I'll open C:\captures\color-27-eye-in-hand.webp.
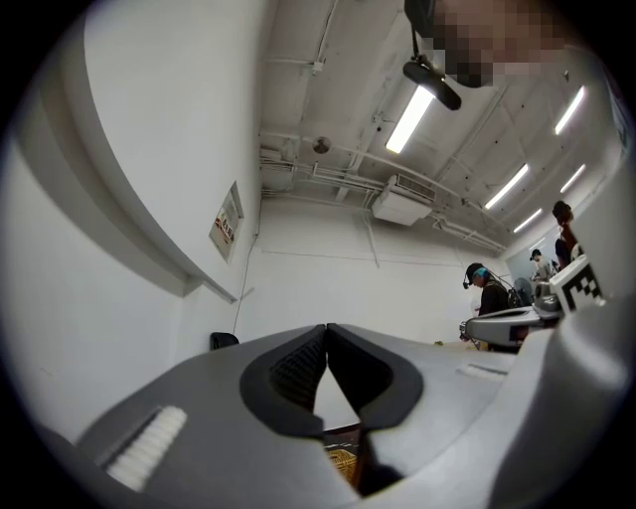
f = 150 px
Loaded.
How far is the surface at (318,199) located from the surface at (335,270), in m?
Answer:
1.14
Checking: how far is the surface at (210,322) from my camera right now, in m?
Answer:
0.86
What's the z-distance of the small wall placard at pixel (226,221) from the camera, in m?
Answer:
1.06
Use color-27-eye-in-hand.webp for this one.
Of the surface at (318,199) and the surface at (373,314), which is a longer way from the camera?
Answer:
surface at (318,199)
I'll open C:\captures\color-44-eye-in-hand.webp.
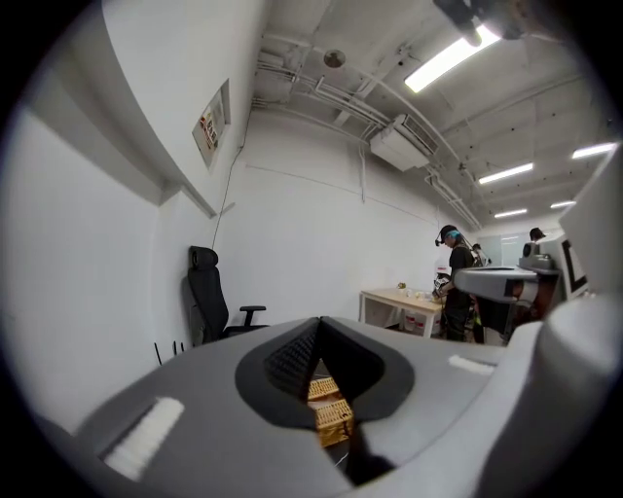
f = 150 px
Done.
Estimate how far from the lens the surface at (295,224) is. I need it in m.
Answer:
1.59
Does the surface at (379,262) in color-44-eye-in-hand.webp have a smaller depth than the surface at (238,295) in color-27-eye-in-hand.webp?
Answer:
No
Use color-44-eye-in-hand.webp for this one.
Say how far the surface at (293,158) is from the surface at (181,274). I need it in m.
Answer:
1.67
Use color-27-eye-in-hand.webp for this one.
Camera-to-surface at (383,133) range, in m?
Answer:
1.64
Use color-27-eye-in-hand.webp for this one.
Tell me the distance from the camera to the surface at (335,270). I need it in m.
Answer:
1.87
